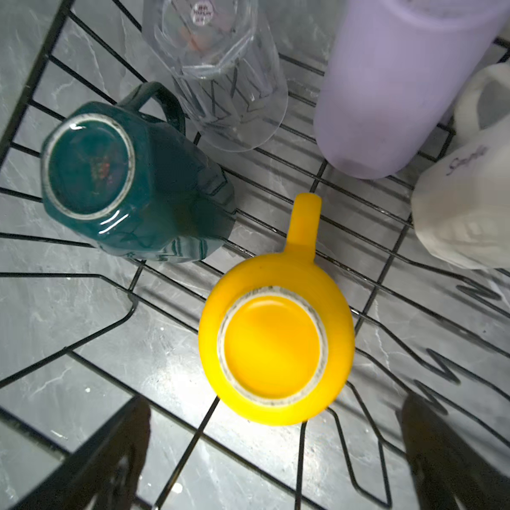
Q: How much up or down, in end-effector terms, separates the jaws' aim from the dark green mug at [135, 188]?
A. up: 5 centimeters
B. down: 5 centimeters
A: A
Q: lateral offset of the dish rack at [478, 289] from the gripper fingers?
A. left: 17 centimeters
B. right: 17 centimeters
A: B
Q: Determine if the dark green mug at [135, 188] is positioned left of the end effector.
A. No
B. Yes
A: B
Q: What is the Euclidean distance from the gripper fingertips to the yellow mug at [276, 332]?
A. 4 centimeters
B. 3 centimeters
A: A
Q: How far forward of the tool tip is the dark green mug at [135, 188], along the tool axis?
A. 6 centimeters
B. 9 centimeters
A: A
Q: Along the line the hand is pointing, how far ahead of the fingertips does the dish rack at [478, 289] lie?
A. 4 centimeters
B. 14 centimeters
C. 7 centimeters
D. 26 centimeters
A: B
